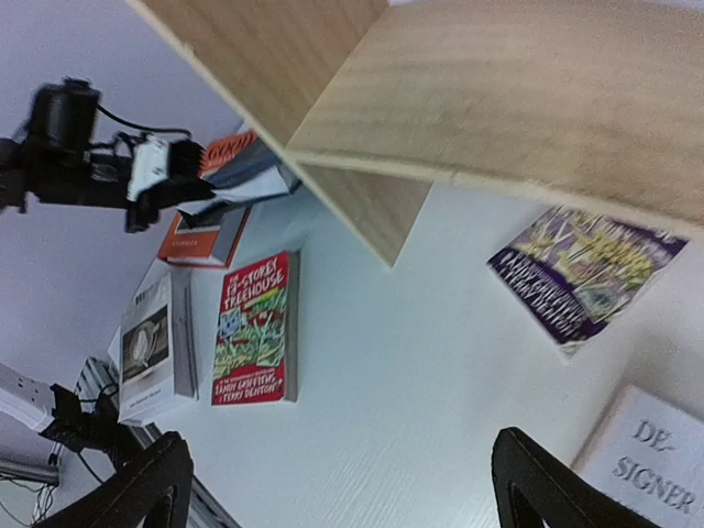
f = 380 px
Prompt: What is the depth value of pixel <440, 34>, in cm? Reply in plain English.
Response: Pixel <440, 34> has a depth from the camera of 24.8 centimetres.

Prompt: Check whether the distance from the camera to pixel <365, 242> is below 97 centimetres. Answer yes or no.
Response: Yes.

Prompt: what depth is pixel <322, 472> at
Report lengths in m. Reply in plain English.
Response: The camera is separated from pixel <322, 472> by 0.365 metres.

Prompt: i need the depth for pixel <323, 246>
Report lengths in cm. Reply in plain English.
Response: The estimated depth of pixel <323, 246> from the camera is 50.3 centimetres.

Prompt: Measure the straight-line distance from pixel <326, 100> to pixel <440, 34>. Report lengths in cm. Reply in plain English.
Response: Measured point to point, pixel <326, 100> and pixel <440, 34> are 10.5 centimetres apart.

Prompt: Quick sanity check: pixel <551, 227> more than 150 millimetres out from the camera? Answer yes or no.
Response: Yes.

